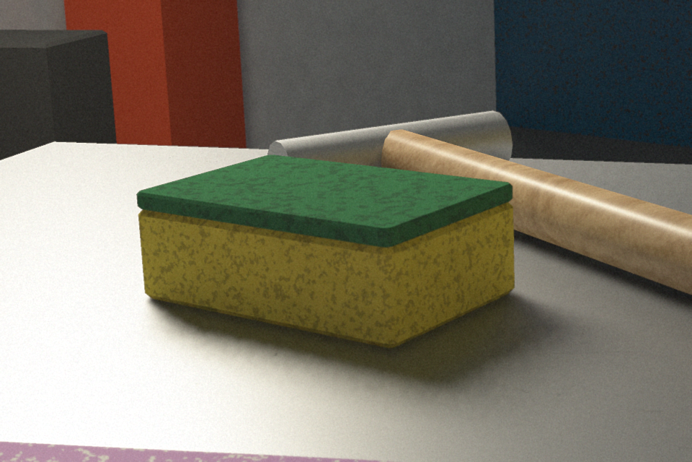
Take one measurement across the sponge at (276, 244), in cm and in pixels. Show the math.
Actual size ≈ 12.7 cm
Edges: (139, 228), (514, 272)
Apparent size = √((514 − 139)² + (272 − 228)²) = 378 px
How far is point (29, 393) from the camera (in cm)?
42.4
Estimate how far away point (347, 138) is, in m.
0.644
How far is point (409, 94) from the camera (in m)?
4.206
